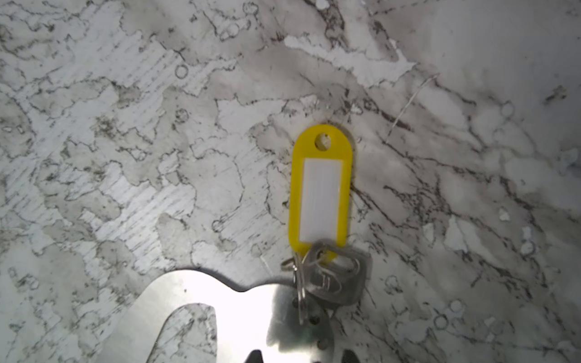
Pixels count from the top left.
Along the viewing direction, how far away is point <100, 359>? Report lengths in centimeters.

13 centimeters

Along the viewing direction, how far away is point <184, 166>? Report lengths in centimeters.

12 centimeters

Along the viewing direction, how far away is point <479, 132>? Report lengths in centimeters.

11 centimeters

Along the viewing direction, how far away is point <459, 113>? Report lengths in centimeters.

11 centimeters

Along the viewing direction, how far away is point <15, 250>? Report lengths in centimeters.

13 centimeters

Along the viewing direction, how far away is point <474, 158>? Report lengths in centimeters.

11 centimeters

